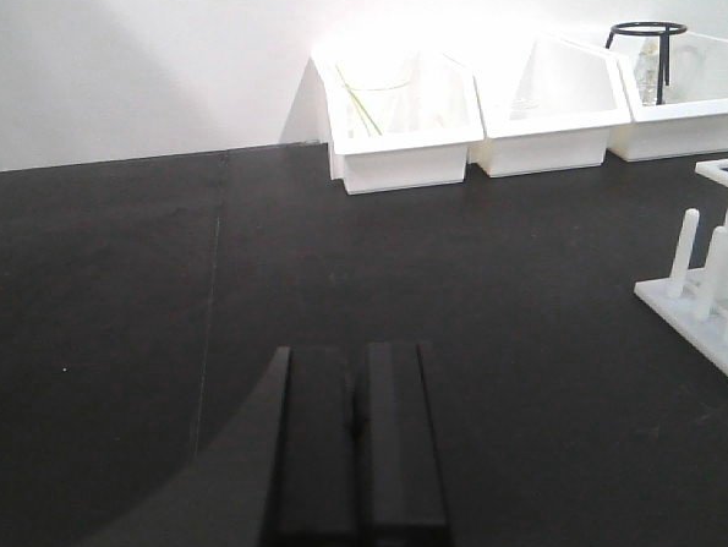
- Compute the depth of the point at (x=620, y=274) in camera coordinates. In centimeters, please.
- Close to 48.6 centimeters.
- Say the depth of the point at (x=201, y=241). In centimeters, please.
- Around 57.7 centimeters.
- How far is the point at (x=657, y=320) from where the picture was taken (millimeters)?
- Close to 430 millimeters.
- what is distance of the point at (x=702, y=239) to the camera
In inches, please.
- Around 20.8 inches.
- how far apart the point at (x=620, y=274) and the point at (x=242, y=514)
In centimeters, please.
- It comes to 47.1 centimeters.
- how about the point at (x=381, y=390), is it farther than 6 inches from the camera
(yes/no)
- no
